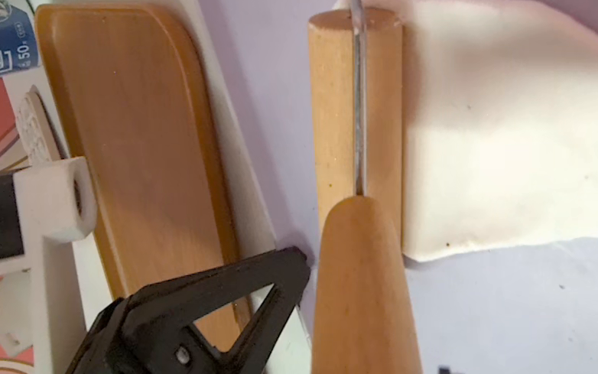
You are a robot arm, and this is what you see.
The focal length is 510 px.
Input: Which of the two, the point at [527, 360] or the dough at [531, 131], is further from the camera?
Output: point at [527, 360]
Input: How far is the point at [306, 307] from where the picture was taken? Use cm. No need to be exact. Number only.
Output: 29
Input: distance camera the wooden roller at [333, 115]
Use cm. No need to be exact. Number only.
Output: 16
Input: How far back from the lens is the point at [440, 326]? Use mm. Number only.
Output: 213
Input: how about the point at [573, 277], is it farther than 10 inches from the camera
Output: No.
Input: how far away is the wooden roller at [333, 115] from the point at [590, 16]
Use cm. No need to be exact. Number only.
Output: 8
